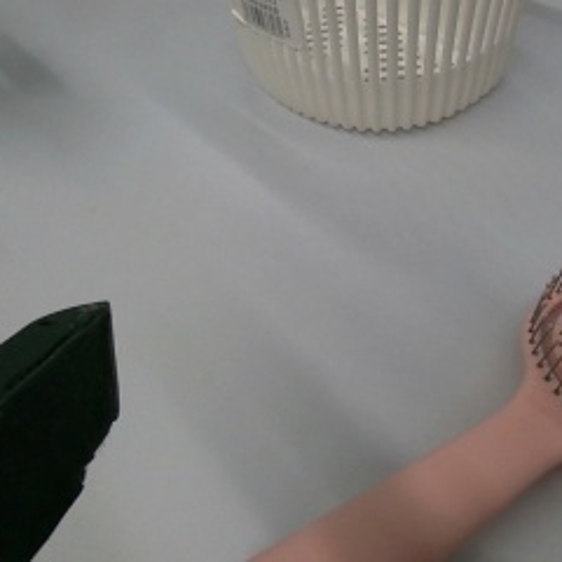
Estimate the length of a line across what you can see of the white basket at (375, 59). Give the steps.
Physical span ~ 12.3 cm
Edges: (249, 65), (504, 65)
Span in pixels = 504 - 249 = 255 px
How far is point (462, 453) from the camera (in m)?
0.141
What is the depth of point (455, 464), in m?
0.139
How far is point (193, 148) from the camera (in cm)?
26.0
